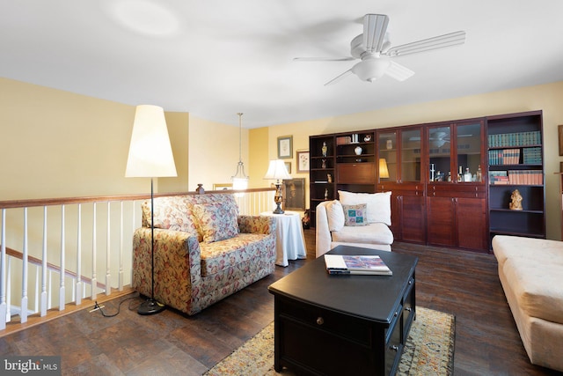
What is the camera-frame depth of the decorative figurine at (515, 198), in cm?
346.3
